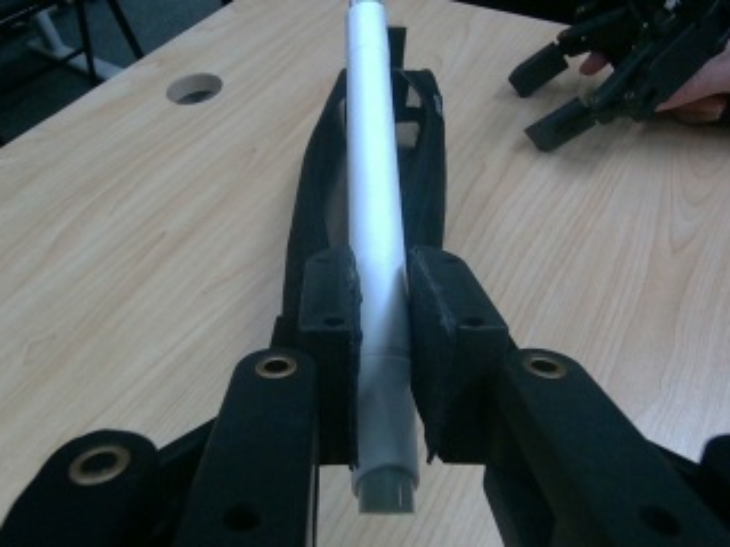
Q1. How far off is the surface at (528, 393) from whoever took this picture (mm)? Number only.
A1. 69

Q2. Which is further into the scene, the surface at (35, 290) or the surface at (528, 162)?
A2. surface at (528, 162)

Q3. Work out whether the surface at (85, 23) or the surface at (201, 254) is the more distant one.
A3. surface at (85, 23)

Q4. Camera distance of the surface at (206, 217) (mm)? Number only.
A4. 331

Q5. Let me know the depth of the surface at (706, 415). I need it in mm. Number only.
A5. 242

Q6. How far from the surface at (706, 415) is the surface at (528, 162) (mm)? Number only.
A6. 191

